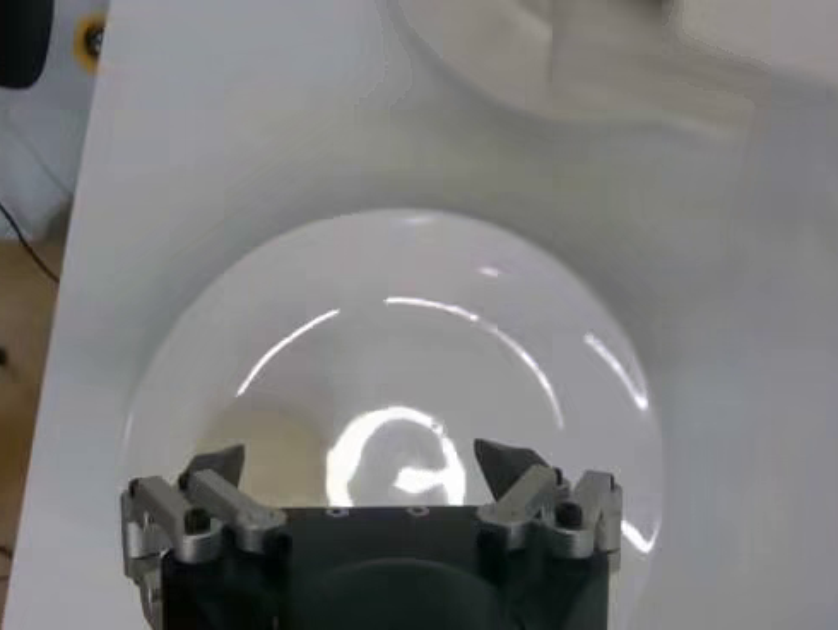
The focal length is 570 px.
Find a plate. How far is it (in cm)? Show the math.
Position in the image: (399, 336)
Endpoints: (186, 311), (661, 459)
Size in the image = √((661 - 186)² + (459 - 311)²) = 498 px
True size ≈ 28.6 cm
Depth = focal length × true size / size in the image = 570 × 28.6 / 498 = 32.7 cm
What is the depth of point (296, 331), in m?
0.322
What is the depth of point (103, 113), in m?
0.318
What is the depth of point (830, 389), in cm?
36.0
